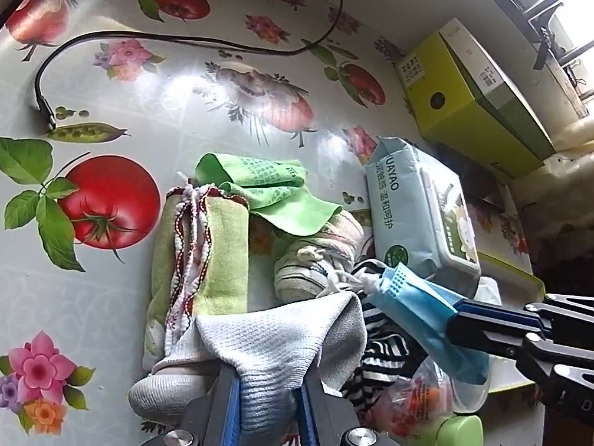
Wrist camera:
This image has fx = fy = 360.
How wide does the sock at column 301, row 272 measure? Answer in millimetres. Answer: 32 mm
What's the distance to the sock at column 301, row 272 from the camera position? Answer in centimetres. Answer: 23.0 cm
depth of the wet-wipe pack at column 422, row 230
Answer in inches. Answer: 10.8 in
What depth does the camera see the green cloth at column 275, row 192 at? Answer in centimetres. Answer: 25.6 cm
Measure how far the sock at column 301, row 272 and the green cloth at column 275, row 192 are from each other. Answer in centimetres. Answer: 6.5 cm
